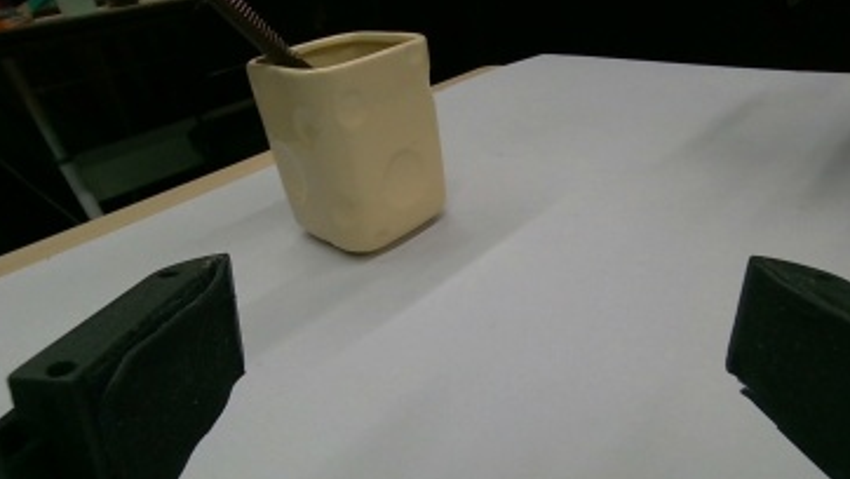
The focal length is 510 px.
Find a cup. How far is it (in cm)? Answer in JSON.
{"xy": [346, 111], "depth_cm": 25.6}
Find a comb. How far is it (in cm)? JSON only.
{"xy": [259, 34], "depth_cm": 25.3}
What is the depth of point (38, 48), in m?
0.87
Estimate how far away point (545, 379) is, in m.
0.21
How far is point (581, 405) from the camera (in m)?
0.20
